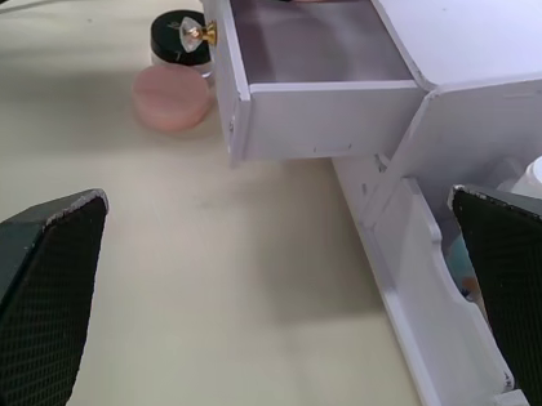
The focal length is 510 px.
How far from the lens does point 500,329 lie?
0.091 metres

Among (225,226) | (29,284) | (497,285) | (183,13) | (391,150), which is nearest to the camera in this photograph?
(29,284)

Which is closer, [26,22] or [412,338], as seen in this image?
[412,338]

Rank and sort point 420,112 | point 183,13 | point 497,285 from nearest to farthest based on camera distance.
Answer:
point 497,285 → point 420,112 → point 183,13

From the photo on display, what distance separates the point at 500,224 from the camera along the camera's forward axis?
3.55 inches

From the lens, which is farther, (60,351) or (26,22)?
(26,22)

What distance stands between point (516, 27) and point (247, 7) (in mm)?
143

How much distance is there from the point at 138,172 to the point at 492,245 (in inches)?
10.26

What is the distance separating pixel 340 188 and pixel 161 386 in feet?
0.534

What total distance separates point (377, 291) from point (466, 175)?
3.22 inches

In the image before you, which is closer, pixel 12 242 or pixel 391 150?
pixel 12 242

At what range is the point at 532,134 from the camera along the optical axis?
262mm

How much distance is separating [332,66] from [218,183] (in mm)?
106

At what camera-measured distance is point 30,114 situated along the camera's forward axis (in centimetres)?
33.3

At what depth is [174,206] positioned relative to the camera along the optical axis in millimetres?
310

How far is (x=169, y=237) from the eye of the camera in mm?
297

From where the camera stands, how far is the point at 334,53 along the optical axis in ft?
0.899

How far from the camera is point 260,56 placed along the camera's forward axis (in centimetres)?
26.4

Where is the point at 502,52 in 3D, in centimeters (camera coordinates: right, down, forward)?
(11.0, -7.2, 24.1)

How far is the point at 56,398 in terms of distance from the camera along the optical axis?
73 millimetres

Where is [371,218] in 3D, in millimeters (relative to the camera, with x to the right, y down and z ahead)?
(57, 8, 295)

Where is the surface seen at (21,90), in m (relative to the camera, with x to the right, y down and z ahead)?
(-0.179, -0.080, 0.344)

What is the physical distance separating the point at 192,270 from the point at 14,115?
169 mm
